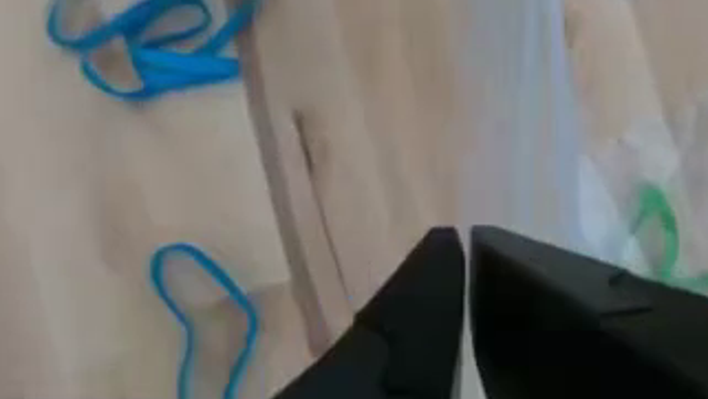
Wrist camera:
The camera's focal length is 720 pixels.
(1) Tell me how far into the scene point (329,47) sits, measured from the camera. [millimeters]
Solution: Roughly 289 mm from the viewpoint.
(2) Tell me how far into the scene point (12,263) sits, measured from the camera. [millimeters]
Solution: Roughly 268 mm from the viewpoint.
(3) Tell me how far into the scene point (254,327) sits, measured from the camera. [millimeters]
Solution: Roughly 278 mm from the viewpoint.
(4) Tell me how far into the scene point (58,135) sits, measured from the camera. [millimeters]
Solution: Roughly 273 mm from the viewpoint.
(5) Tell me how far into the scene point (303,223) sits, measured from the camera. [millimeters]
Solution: Roughly 283 mm from the viewpoint.
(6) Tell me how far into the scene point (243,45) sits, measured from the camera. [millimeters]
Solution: Roughly 284 mm from the viewpoint.
